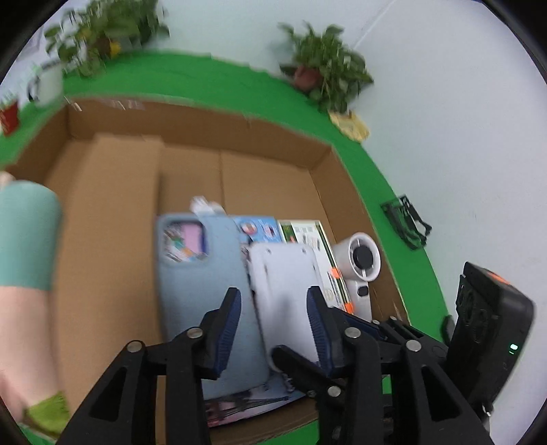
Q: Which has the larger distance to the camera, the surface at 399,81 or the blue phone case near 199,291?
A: surface at 399,81
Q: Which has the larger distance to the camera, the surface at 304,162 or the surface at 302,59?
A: surface at 302,59
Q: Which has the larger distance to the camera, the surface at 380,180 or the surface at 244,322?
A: surface at 380,180
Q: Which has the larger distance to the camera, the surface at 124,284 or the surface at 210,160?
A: surface at 210,160
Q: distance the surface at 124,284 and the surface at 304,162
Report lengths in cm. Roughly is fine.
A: 34
